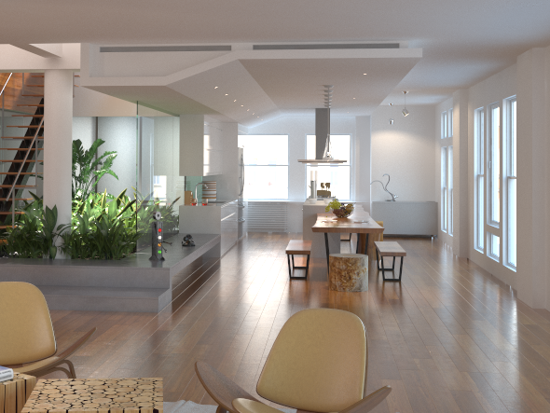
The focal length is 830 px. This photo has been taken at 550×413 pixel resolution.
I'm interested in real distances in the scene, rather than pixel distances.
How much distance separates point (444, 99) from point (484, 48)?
6892mm

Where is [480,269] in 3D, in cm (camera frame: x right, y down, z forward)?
(290, 89, 1201)

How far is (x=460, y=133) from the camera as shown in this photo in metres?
13.5

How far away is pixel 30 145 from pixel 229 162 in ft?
18.3

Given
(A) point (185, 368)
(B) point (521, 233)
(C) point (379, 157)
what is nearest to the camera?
(A) point (185, 368)

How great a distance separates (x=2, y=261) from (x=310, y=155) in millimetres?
9966

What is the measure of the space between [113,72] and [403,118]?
1001 centimetres

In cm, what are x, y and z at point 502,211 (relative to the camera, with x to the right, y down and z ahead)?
(291, 5, 1084)

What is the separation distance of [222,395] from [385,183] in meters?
13.9

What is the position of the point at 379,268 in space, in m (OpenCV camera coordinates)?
(1.47, 0.87, 11.82)

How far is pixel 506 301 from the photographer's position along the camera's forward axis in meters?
9.26

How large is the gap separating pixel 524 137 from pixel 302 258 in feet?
15.9

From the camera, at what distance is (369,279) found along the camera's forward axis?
10.9m

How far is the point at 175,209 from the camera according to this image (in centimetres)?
1291

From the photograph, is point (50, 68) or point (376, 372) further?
point (50, 68)

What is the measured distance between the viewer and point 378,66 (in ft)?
28.9

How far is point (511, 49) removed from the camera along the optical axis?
886cm

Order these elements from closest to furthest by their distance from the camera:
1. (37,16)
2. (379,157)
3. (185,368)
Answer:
1. (185,368)
2. (37,16)
3. (379,157)

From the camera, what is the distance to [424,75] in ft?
37.5

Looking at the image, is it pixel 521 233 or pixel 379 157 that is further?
pixel 379 157

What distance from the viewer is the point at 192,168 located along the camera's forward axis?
13.1 m

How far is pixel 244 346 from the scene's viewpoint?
22.3 feet

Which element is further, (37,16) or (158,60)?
(158,60)
